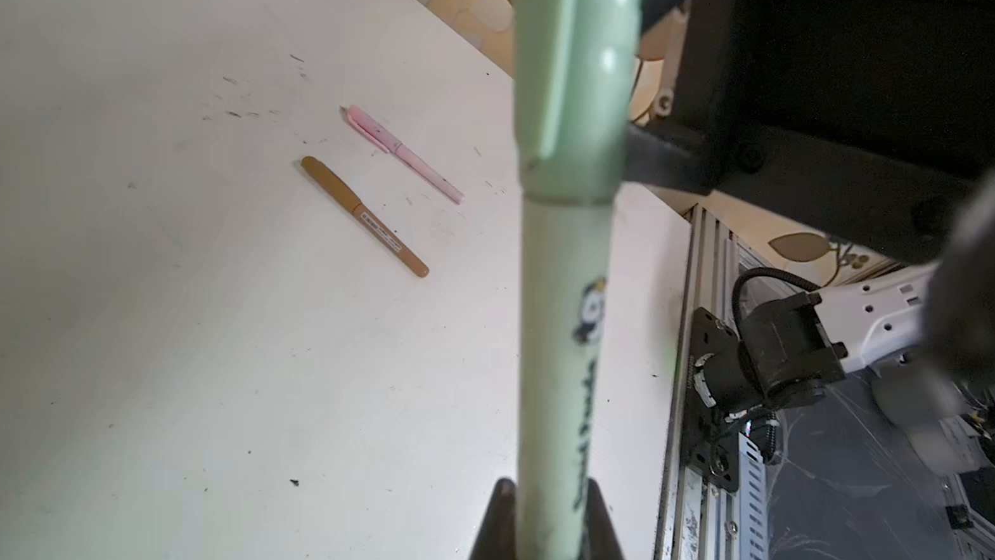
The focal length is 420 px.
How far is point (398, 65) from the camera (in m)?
0.498
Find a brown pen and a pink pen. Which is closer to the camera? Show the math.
Brown pen: pixel (313, 165), depth ≈ 36.6 cm
Pink pen: pixel (364, 123), depth ≈ 42.1 cm
Depths: 36.6 < 42.1
Answer: brown pen
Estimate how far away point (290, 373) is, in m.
0.288
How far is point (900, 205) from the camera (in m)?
0.096
